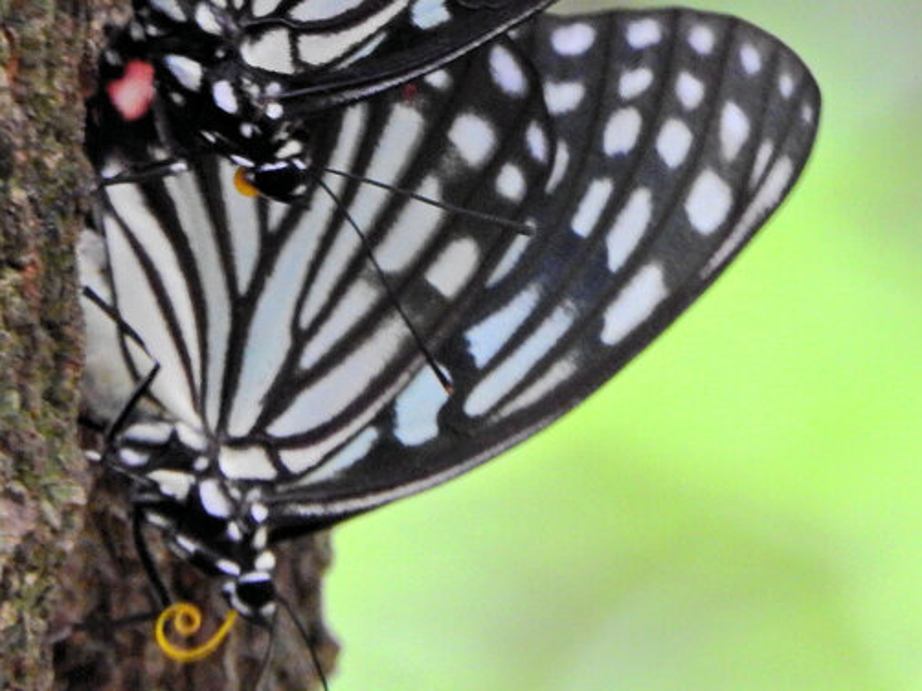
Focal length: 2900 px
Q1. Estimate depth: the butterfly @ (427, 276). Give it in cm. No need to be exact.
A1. 25 centimeters

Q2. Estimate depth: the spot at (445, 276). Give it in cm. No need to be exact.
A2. 25 centimeters

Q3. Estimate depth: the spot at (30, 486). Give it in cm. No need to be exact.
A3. 20 centimeters

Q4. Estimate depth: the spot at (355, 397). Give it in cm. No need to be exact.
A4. 25 centimeters

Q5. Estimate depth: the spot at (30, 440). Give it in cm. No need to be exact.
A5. 20 centimeters

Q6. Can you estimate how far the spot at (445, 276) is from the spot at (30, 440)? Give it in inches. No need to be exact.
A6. 2 inches

